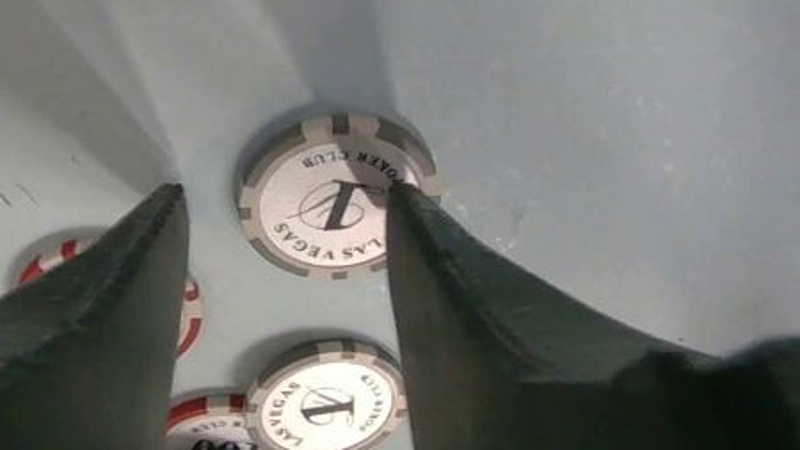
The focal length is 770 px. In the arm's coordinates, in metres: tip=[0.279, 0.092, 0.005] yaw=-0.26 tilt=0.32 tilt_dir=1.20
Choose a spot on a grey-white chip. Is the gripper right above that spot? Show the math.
Grey-white chip: pixel (336, 194)
Spot straight below the gripper: (283, 203)
Error right in the picture ~ 0.010 m
Error up in the picture ~ 0.002 m
Picture right, in the arm's axes = (cos(yaw), sin(yaw)) = (cos(-0.26), sin(-0.26)) = (0.966, -0.257)
Picture up, in the arm's axes = (-sin(yaw), cos(yaw)) = (0.257, 0.966)
Move = error right * picture right + error up * picture up = 0.010 * (0.966, -0.257) + 0.002 * (0.257, 0.966) = (0.010, -0.001) m
Target = tip + move = (0.279, 0.092) + (0.010, -0.001) = (0.289, 0.091) m
Distance to move = sqrt(0.010**2 + (-0.001)**2) = 0.010 m
Lined up (within 0.02 m)? 0.010 < 0.02, so yes
